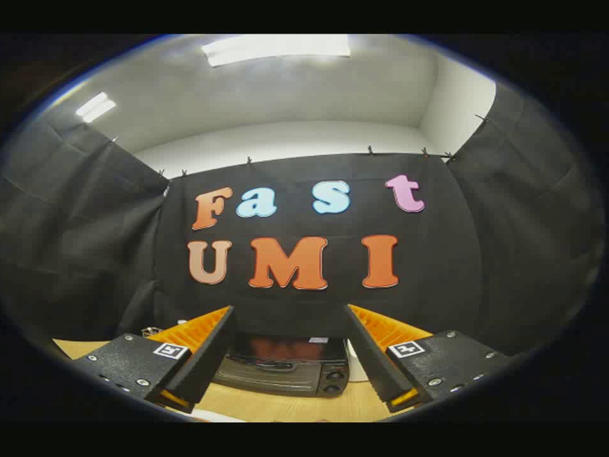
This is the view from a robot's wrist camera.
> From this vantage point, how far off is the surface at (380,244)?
Roughly 90.2 cm.
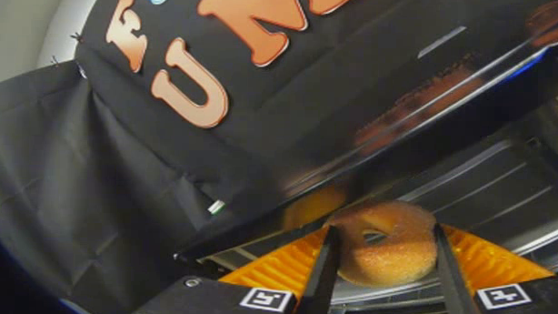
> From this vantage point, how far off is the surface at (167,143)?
Roughly 104.1 cm.
